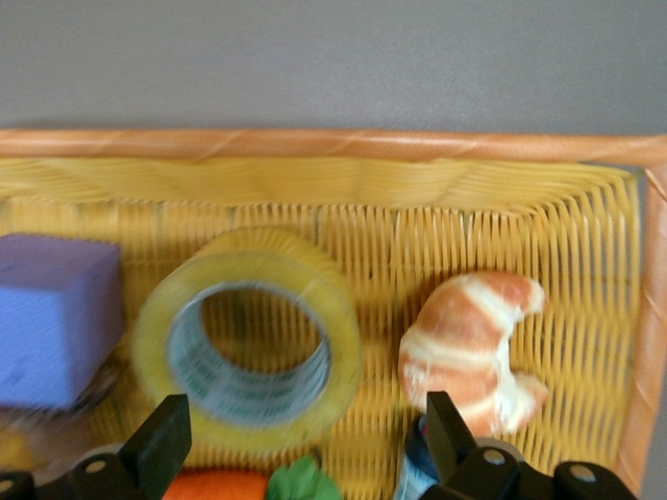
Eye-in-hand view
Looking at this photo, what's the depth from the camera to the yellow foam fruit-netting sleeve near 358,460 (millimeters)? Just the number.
No yellow foam fruit-netting sleeve in this image

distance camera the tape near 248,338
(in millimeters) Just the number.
248

